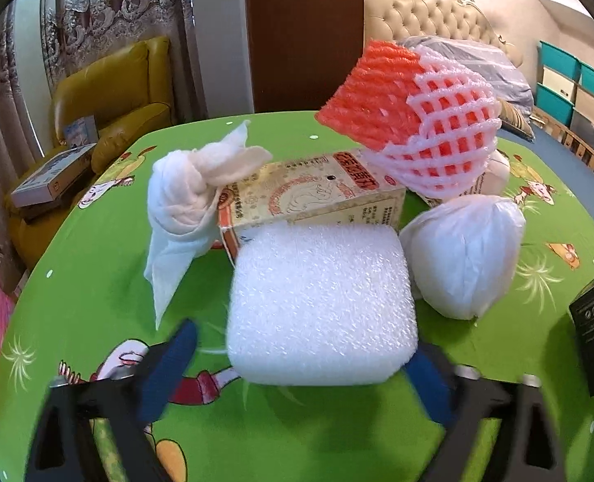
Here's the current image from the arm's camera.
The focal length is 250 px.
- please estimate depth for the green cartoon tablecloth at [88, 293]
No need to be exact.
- 0.15 metres.
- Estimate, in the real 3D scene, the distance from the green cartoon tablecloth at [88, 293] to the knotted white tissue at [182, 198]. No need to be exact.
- 0.13 metres.
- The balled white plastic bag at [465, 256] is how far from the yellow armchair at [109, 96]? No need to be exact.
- 1.52 metres.
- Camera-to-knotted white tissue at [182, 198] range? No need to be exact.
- 0.11 metres.
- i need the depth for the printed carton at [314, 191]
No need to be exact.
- 0.13 metres.
